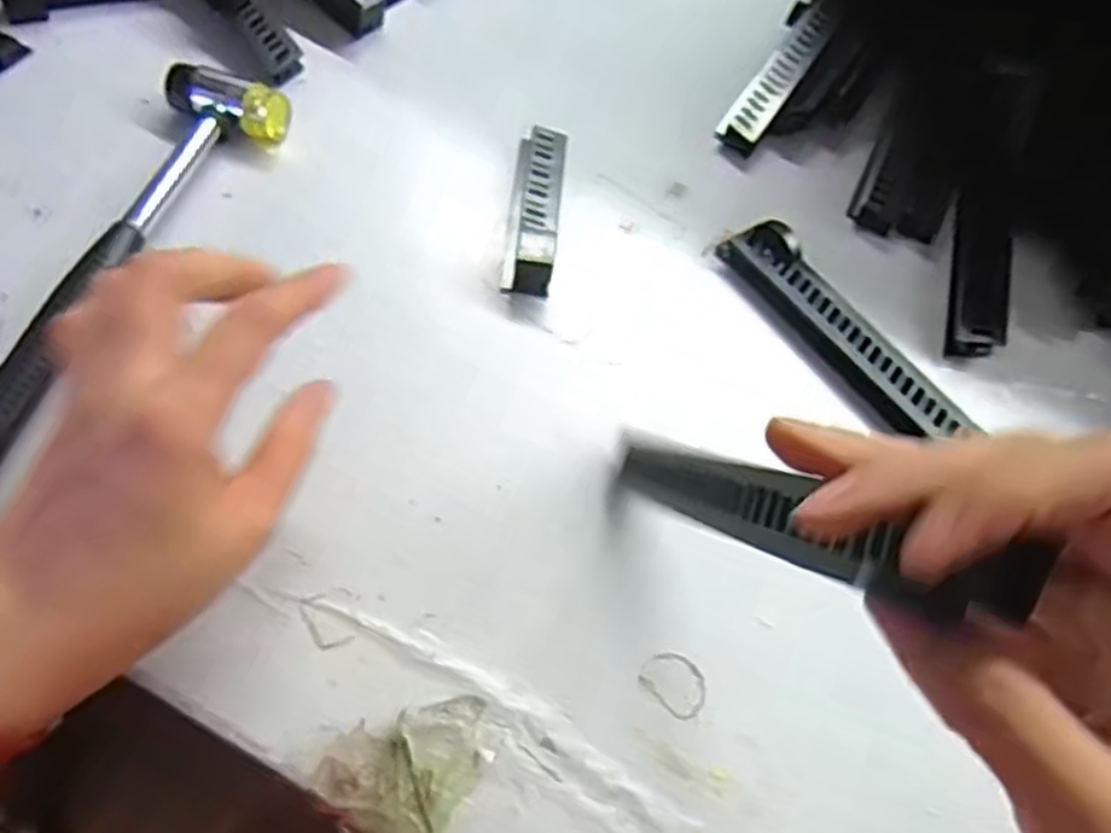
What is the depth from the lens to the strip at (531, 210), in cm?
40.0
